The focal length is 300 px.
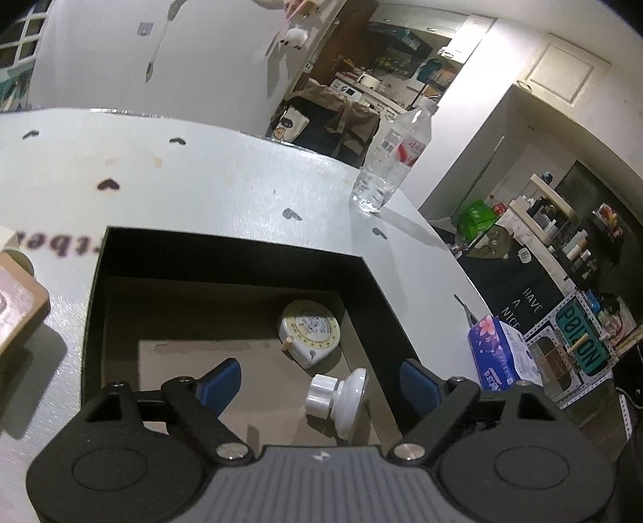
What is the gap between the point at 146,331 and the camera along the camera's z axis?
0.596 feet

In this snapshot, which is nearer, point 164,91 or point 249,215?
point 249,215

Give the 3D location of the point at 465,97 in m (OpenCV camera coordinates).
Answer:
(0.901, -1.213, 1.426)

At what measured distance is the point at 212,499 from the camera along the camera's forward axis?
0.04m

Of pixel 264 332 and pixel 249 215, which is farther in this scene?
pixel 249 215

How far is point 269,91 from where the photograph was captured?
102.2 centimetres

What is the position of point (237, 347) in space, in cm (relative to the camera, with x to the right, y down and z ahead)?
(-6.1, 4.0, 21.2)

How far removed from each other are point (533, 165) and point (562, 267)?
892 mm

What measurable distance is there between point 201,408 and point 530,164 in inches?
88.60

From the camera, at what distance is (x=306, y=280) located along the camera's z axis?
0.24m

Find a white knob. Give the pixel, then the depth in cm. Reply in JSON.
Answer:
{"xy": [338, 396], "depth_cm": 18.2}

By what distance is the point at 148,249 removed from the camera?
0.16m

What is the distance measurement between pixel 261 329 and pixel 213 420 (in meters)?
0.16

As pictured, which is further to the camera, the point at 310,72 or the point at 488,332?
the point at 310,72

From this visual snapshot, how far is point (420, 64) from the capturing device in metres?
2.21

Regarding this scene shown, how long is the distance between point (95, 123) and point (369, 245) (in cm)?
47.8

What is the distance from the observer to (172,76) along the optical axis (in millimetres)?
814

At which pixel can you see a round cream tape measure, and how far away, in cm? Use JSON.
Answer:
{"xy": [310, 332], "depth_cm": 23.3}

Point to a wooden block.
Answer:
(16,310)

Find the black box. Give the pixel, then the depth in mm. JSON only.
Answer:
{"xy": [225, 242], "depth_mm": 187}

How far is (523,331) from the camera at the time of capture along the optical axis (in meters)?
1.24
